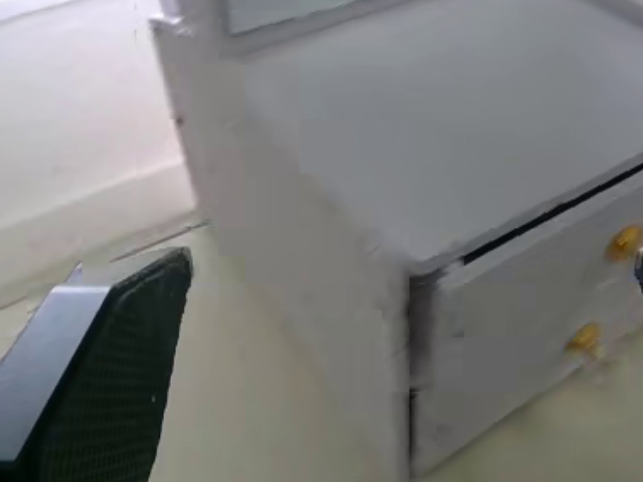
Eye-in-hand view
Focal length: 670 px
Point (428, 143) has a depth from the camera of 0.21 m.
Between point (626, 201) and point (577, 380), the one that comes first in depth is point (626, 201).
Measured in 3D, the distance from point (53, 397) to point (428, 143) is 0.16 m.
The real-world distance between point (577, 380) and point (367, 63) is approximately 0.15 m.
